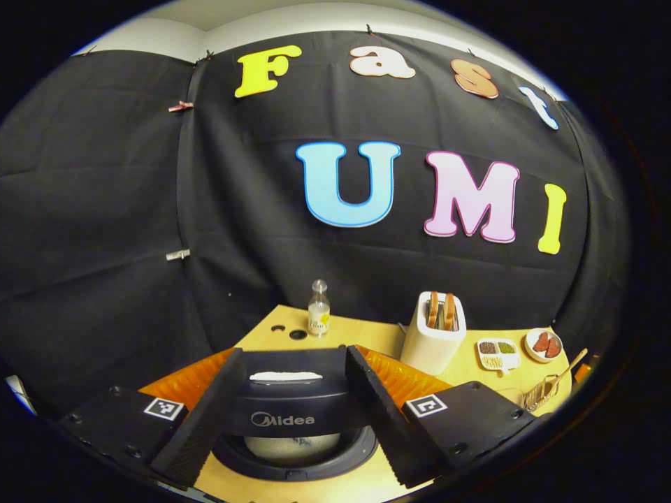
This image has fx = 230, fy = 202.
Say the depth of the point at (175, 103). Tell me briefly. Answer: 57.0 centimetres from the camera.
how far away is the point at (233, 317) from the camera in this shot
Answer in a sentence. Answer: The camera is 85.4 centimetres from the point at (233, 317).
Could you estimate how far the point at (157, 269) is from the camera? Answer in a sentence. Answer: I'd estimate 63.4 centimetres.
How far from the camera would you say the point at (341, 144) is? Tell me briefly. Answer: Close to 65.2 centimetres.
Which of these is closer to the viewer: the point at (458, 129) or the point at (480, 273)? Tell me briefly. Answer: Looks like the point at (458, 129).
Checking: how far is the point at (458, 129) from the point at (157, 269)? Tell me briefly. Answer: ~121.8 centimetres
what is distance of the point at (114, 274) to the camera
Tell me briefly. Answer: About 44.9 centimetres.
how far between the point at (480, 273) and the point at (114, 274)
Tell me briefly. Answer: ~124.1 centimetres
